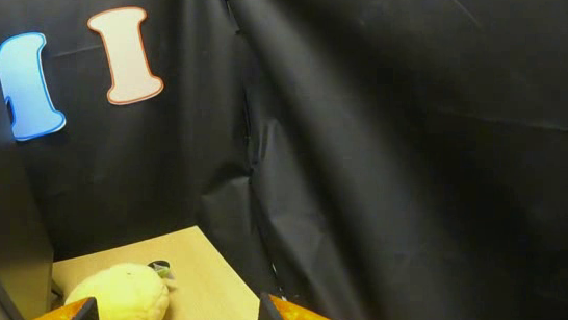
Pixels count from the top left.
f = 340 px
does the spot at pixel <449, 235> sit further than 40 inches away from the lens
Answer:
No
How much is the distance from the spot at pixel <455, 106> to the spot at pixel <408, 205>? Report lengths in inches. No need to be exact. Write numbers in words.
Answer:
Nine inches
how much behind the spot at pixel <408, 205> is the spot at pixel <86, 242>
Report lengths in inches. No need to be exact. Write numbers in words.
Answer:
Six inches
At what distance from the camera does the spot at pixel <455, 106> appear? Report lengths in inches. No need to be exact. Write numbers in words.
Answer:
Twenty inches
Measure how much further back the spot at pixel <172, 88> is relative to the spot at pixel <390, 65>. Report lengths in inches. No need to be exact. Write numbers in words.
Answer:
Twelve inches
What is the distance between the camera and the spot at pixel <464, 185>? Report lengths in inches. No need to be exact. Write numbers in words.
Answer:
Twenty-one inches
